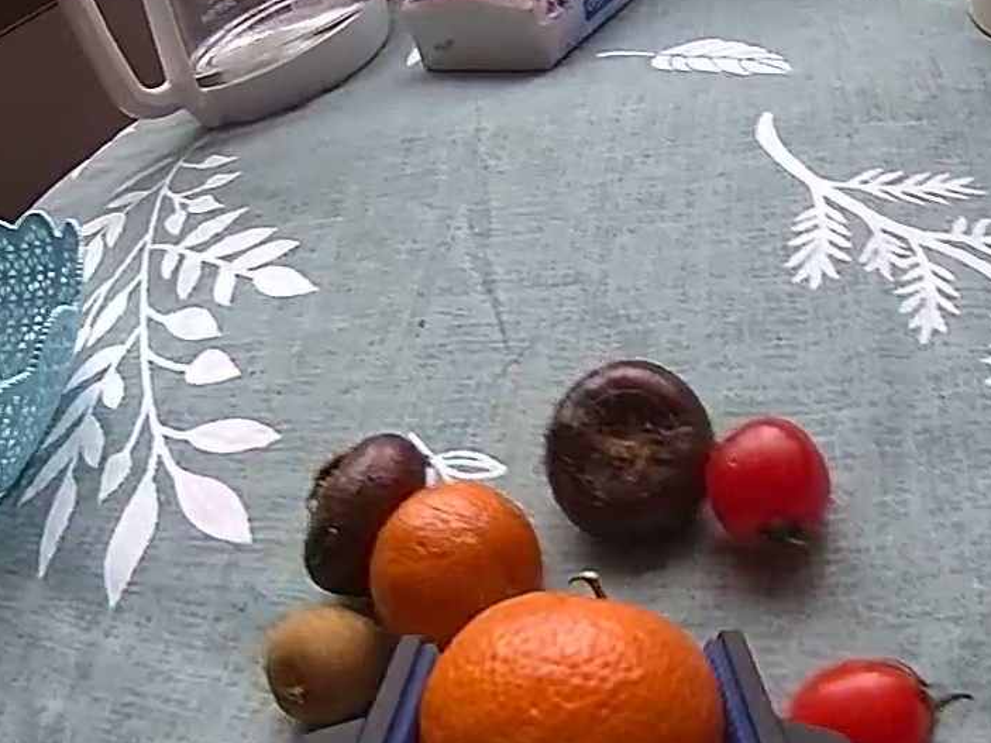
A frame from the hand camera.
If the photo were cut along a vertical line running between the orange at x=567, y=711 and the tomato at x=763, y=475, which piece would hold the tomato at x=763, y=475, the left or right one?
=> right
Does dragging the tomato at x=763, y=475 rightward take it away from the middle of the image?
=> yes
